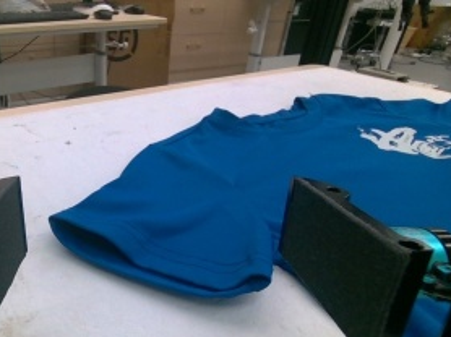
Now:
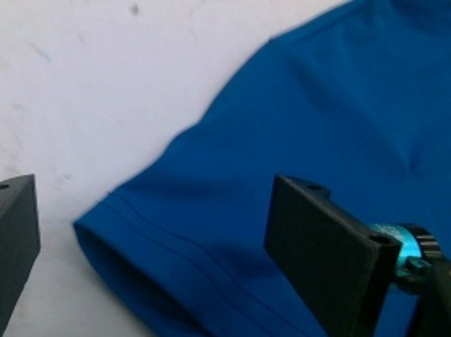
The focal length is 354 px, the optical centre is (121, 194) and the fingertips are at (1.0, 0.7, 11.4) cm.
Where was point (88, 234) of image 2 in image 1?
[63, 223]
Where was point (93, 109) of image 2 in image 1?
[50, 186]
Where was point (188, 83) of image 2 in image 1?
[107, 168]
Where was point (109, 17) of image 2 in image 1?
[53, 147]
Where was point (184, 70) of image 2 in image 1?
[102, 164]
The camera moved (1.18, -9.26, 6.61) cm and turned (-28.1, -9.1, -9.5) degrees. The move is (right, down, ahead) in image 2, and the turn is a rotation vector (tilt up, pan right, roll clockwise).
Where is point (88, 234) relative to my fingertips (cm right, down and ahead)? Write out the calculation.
Match in image 1: (63, 223)
Lens distortion: small
With the camera's turn undone = (63, 223) rotated by (28.1, 9.1, 9.5) degrees = (129, 36)
Parallax in y = 36 - 234 = -198 px
Pixels from centre = 36 - 194 = -158 px
Depth = (focal length * move down - pixels from centre * move ahead) / parallax = (354 * (-9.26) - (-158) * 6.61) / (-198) = (-3278.04 - (-1044.38)) / (-198) = -2233.66 / (-198) = 11.3 cm
Right of the camera = (x - centre x) * depth / focal length = (88 - 121) * 11.3 / 354 = -1.1 cm
Down from the camera = (y - centre y) * depth / focal length = (234 - 194) * 11.3 / 354 = 1.3 cm
From the fingertips = (right, down, depth) - fingertips = (-1.1, 1.3, 11.3) - (1.0, 0.7, 11.4) = (-2.1, 0.6, -0.1) cm
Would the fingertips close on that exact spot? maybe
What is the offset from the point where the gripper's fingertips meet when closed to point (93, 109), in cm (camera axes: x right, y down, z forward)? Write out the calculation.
Match in image 1: (50, 186)
Lens distortion: small
With the camera's turn undone = (50, 186) rotated by (28.1, 9.1, 9.5) degrees = (120, -12)
Parallax in y = -12 - 109 = -121 px
Pixels from centre = -12 - 194 = -206 px
Depth = (focal length * move down - pixels from centre * move ahead) / parallax = (354 * (-9.26) - (-206) * 6.61) / (-121) = (-3278.04 - (-1361.66)) / (-121) = -1916.38 / (-121) = 15.8 cm
Right of the camera = (x - centre x) * depth / focal length = (93 - 121) * 15.8 / 354 = -1.2 cm
Down from the camera = (y - centre y) * depth / focal length = (109 - 194) * 15.8 / 354 = -3.8 cm
From the fingertips = (right, down, depth) - fingertips = (-1.2, -3.8, 15.8) - (1.0, 0.7, 11.4) = (-2.2, -4.5, 4.4) cm
Would the fingertips close on that exact spot? no
